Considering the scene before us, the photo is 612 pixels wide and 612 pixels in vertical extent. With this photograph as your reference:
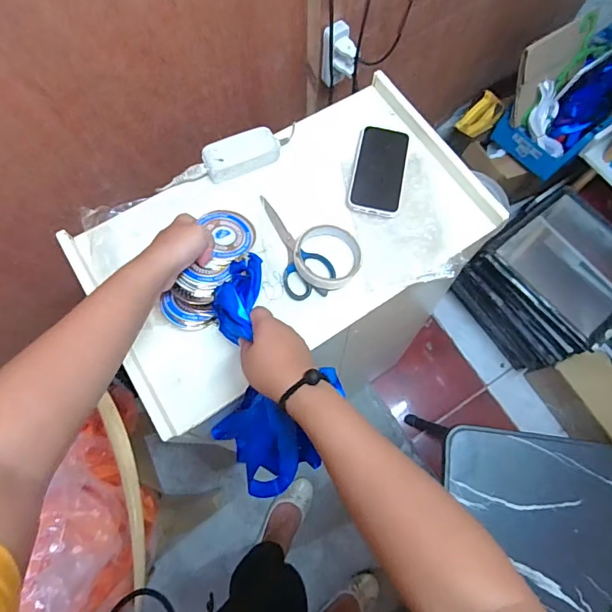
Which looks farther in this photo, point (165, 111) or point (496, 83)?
point (496, 83)

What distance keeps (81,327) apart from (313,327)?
284 millimetres

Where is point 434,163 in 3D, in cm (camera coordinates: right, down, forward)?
(18.9, -21.0, 64.2)

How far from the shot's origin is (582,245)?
4.231 ft

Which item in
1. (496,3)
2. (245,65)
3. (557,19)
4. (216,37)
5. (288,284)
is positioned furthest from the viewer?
(557,19)

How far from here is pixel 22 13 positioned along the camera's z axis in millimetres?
489

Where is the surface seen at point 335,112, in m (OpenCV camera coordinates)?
(0.045, -0.295, 0.665)

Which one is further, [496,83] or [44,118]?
[496,83]

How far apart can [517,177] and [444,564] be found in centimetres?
113.1

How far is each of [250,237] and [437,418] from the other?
1074 mm

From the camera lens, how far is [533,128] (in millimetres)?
1137

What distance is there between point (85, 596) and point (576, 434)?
50.12 inches

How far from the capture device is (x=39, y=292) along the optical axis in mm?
916

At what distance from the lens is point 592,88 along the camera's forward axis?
3.613ft

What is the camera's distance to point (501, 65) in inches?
47.62

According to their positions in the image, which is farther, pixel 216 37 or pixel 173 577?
pixel 173 577

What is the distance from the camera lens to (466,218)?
0.618 meters

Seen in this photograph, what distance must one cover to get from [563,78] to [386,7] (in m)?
0.584

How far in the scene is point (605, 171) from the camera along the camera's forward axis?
3.641 feet

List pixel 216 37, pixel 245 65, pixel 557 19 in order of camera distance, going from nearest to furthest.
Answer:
pixel 216 37 → pixel 245 65 → pixel 557 19

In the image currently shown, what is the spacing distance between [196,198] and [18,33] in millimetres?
268

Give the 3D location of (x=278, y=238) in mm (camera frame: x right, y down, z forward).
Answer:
(-36, -92, 604)

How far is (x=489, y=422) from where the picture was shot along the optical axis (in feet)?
4.602
